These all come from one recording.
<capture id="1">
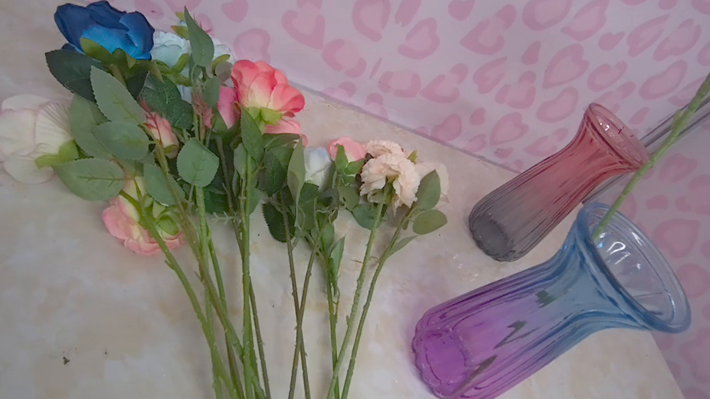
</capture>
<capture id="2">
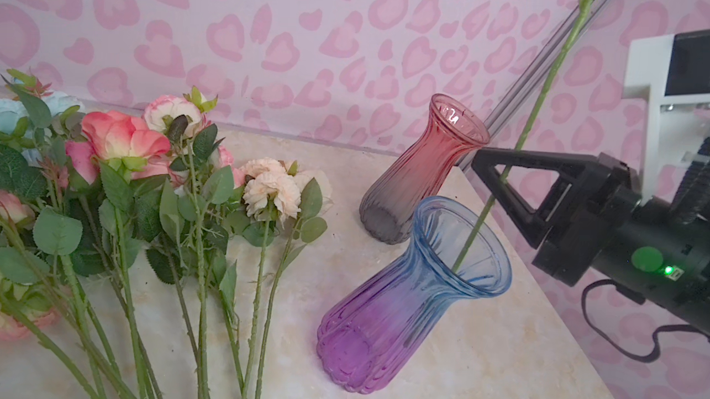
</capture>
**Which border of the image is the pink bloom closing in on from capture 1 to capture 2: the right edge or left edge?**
left edge

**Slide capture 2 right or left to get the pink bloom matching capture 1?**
right

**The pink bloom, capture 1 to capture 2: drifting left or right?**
left

